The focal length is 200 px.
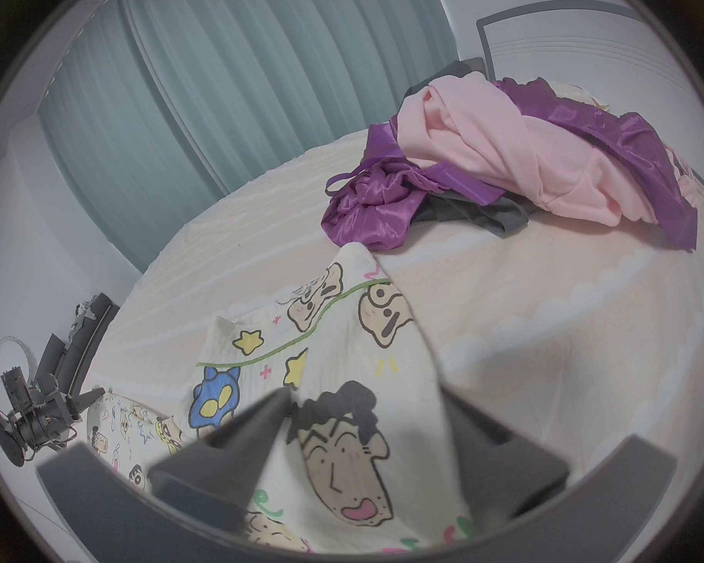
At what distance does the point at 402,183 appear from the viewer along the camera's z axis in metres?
0.127

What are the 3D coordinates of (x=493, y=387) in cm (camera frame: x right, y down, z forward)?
(6.1, 4.5, 6.7)

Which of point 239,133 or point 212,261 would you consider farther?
point 239,133

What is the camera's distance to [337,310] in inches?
4.36

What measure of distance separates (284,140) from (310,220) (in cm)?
116.0

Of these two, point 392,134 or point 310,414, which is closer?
point 310,414

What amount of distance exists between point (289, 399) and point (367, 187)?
0.147 metres

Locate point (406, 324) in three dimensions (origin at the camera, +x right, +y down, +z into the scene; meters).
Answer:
(0.027, 0.021, 0.095)

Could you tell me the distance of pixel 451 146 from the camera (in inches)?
4.13

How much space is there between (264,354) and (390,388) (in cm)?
8.1

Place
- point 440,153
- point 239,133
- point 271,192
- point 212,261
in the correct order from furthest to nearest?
point 239,133 → point 271,192 → point 212,261 → point 440,153

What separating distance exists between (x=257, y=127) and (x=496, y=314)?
4.637 ft

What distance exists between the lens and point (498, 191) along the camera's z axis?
0.107m

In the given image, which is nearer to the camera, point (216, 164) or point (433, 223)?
point (433, 223)

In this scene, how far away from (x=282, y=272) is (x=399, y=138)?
146mm

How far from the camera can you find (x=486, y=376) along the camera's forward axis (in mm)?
72

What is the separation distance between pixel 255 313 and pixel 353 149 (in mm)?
501

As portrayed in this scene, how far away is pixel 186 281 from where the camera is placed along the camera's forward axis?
289 mm

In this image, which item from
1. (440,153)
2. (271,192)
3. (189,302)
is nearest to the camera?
(440,153)

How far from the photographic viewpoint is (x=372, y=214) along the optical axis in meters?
0.138

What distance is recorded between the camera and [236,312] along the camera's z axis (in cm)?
16.7

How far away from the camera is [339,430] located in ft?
0.233

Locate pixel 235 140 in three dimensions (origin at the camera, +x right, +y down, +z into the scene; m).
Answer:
(-0.713, -0.871, 0.965)
